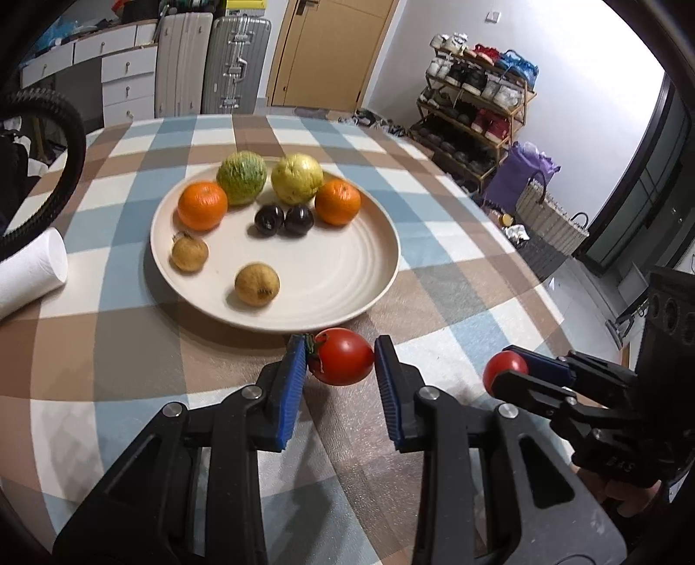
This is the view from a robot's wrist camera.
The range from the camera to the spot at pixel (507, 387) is 11.7 cm.
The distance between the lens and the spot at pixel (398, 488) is 11.2 cm.
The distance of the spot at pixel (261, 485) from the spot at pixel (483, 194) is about 158.1 cm.
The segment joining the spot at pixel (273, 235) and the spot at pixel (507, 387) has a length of 20.0 cm.
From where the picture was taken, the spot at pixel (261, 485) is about 9.8 cm away.
